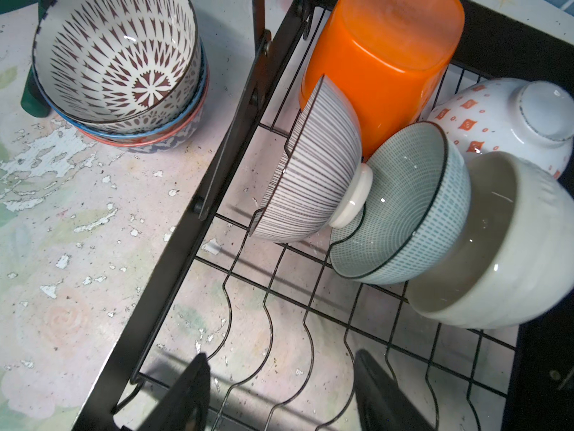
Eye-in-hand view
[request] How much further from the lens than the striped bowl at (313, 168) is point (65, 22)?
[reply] 5.6 cm
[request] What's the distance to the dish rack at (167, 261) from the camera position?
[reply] 15.8 cm
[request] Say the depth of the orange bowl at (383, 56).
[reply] 16.2 cm
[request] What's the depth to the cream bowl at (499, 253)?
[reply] 12.5 cm
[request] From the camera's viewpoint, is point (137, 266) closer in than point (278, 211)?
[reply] no
